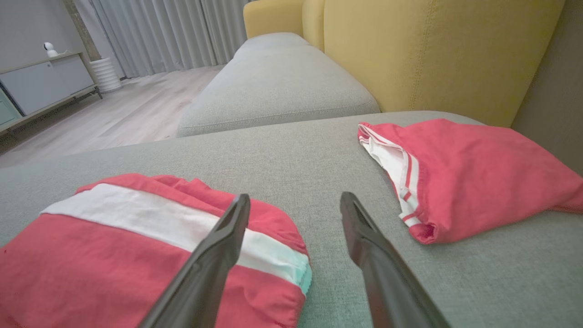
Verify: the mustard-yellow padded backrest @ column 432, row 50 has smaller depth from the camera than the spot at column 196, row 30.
Yes
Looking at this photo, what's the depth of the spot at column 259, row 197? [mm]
234
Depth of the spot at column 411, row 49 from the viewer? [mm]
466
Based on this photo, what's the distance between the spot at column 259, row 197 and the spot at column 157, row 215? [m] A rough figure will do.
0.10
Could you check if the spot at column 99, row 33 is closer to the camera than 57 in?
No
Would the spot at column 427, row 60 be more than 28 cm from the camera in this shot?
Yes
